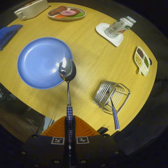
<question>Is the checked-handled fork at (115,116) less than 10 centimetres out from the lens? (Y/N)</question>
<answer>N</answer>
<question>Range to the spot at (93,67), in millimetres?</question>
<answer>Around 286 millimetres</answer>
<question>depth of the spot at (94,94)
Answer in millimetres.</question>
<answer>Around 296 millimetres</answer>
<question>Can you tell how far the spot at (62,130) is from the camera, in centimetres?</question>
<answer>Around 8.2 centimetres</answer>
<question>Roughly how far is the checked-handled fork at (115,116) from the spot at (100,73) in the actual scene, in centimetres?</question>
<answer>Around 18.5 centimetres</answer>
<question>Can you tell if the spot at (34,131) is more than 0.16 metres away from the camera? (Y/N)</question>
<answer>Y</answer>
